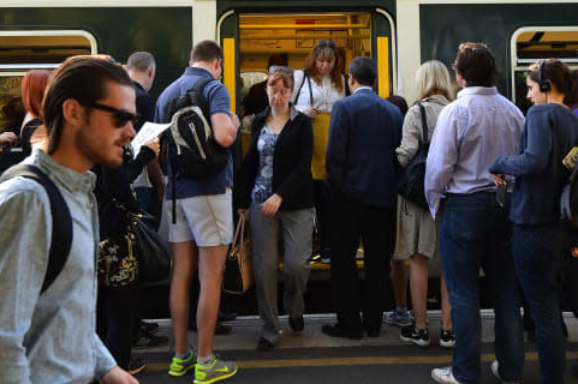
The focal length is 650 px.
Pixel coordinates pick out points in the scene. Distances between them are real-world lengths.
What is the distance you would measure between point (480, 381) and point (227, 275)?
6.25ft

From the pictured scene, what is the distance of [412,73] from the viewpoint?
18.2 ft

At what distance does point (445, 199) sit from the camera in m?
4.18

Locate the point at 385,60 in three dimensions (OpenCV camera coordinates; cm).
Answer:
(84, -115, 562)

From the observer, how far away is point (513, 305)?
12.7ft

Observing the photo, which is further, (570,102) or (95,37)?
(95,37)

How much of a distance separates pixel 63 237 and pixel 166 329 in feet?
12.6

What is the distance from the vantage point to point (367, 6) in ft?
18.4

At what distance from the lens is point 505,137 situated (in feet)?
12.6

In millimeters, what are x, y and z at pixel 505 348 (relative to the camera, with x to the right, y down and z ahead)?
(1312, 952, 3871)

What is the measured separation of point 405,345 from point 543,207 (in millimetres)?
1810

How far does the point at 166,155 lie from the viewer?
415cm

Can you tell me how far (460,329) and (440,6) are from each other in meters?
3.02

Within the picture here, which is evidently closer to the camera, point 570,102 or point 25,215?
point 25,215

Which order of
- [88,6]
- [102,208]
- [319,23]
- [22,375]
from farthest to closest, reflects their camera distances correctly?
[319,23], [88,6], [102,208], [22,375]

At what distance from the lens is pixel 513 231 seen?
3.53 m

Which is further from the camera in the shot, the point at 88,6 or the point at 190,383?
the point at 88,6

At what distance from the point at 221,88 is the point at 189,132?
1.14 ft

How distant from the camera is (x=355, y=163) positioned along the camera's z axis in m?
4.77

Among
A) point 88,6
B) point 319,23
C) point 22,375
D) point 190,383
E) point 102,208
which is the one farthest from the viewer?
point 319,23

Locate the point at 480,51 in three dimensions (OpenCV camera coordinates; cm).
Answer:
(115, -85, 385)

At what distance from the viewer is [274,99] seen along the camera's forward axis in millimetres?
4638

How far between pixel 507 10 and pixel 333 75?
64.7 inches
